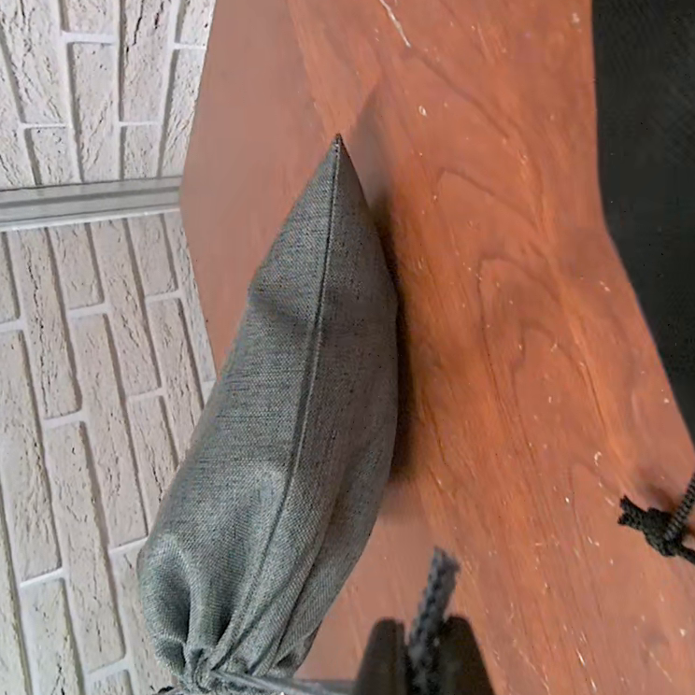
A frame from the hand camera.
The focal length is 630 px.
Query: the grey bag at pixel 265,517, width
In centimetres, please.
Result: 8.2 centimetres
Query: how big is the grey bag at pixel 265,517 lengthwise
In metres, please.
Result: 0.199 metres
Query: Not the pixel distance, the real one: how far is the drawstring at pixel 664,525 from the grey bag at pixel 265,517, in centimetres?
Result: 14.8 centimetres
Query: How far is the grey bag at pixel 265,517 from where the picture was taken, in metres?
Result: 0.244 metres
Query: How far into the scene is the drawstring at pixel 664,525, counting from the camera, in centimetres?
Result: 16.9 centimetres
